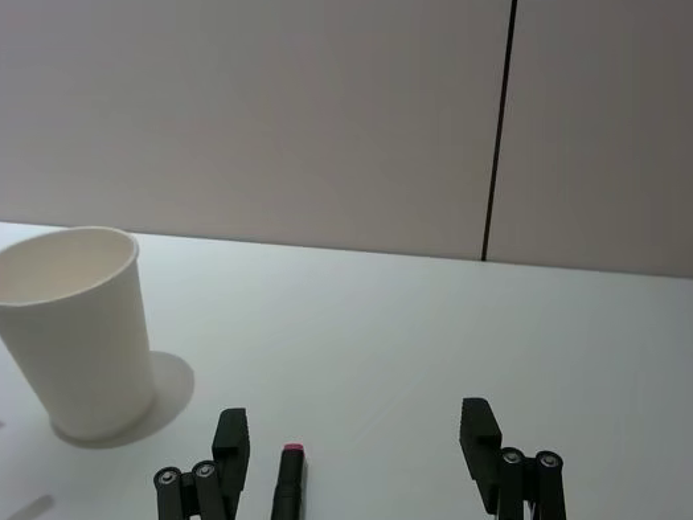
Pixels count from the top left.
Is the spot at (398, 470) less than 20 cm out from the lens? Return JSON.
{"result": false}
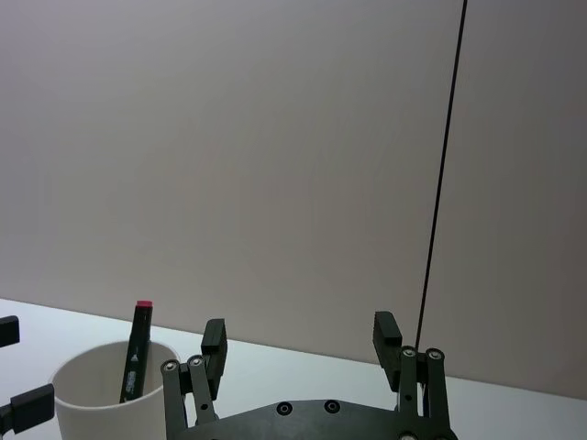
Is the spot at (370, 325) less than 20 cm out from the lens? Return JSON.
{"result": false}
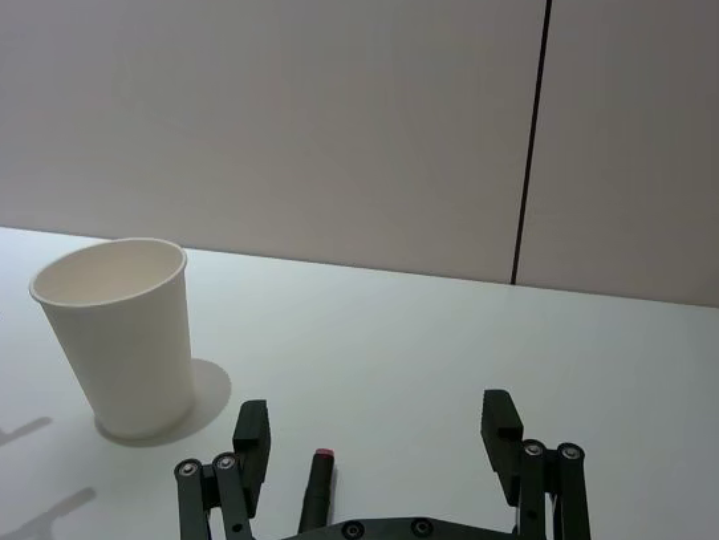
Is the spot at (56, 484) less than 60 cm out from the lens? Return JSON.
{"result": true}
